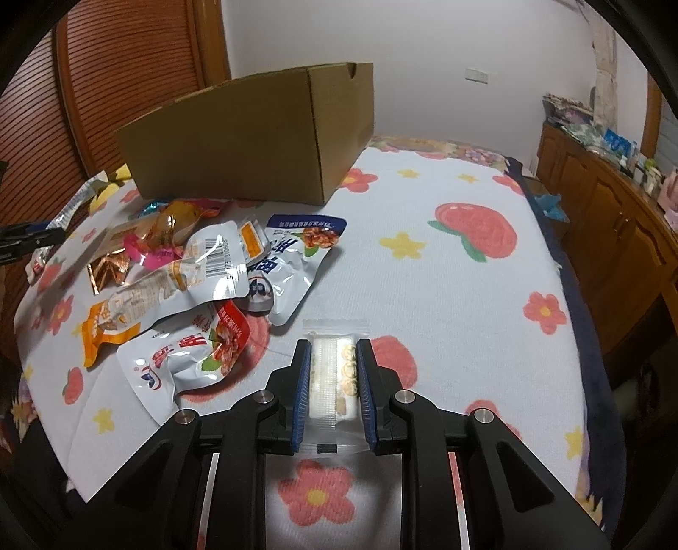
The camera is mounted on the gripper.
Need depth of the box at column 254, row 135 from the camera. (in m) A rough figure will do. 0.19 meters
how far is it the box at column 254, row 135 to the point at column 253, row 348
(in m) A rough figure will do. 0.17 meters
The point at column 253, row 348 is less than 0.068 meters from camera, true? No
Work out how far the point at column 407, row 295 is from the point at column 476, row 268. (in m) A rough figure will do. 0.06 meters
What distance separates the point at column 270, row 268 from the camera (m)? A rough figure will do. 0.15 meters
Say which is nearer to the lens: the point at column 398, row 160 or the point at column 476, row 268. The point at column 476, row 268
What distance separates the point at column 278, row 420 from the camera (m)? A rough figure will do. 0.07 meters
